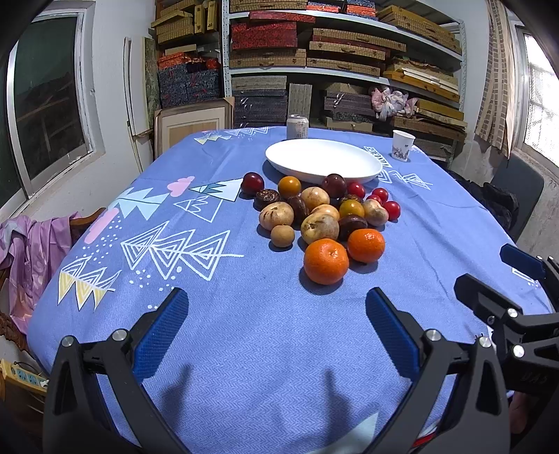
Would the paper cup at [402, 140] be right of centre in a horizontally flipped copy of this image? no
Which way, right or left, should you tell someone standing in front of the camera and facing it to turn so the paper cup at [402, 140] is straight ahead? left
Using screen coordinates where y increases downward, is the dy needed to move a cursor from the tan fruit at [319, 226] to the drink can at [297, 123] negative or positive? negative
